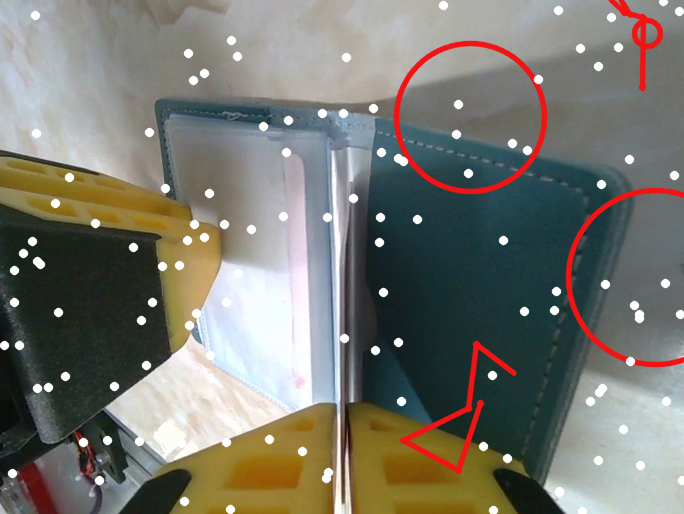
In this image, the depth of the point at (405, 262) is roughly 0.098 m.
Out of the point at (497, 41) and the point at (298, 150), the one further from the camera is the point at (298, 150).
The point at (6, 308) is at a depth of 0.089 m.
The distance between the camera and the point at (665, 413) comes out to 0.090 m.
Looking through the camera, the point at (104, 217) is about 0.115 m away.
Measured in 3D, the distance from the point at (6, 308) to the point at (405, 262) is 0.086 m.
